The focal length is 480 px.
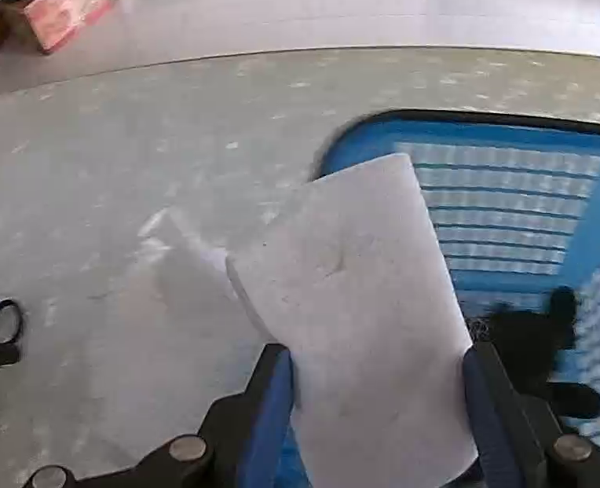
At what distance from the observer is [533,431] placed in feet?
0.25

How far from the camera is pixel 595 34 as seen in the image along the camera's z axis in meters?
1.07

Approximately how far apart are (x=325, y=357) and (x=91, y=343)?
0.850ft

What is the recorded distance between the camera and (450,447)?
114 millimetres

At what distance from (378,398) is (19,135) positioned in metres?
0.53

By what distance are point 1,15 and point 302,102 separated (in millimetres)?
1913

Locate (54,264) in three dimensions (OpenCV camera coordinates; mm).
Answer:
(-208, 18, 369)

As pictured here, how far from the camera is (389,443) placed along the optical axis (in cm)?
11.6

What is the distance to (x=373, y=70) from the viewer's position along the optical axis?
0.42 metres

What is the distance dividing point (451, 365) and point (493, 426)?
3.0 centimetres

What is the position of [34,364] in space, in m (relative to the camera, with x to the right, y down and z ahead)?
(-0.207, 0.091, 0.322)

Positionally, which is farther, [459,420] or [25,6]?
[25,6]

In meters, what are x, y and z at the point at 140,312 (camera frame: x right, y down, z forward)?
(-0.114, 0.048, 0.328)

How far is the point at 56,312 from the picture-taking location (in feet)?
1.12

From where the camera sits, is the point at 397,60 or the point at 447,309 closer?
the point at 447,309

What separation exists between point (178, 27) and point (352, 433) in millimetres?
1487

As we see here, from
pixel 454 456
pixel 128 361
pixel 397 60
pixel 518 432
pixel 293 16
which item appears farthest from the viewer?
pixel 293 16

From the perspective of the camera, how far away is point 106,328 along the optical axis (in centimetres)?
32.7

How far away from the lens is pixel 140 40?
1362mm

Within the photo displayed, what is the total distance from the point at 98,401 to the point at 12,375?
0.09 m

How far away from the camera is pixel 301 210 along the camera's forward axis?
0.13m

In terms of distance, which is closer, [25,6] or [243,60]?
[243,60]

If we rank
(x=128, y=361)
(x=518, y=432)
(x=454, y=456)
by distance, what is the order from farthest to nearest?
(x=128, y=361) > (x=454, y=456) > (x=518, y=432)
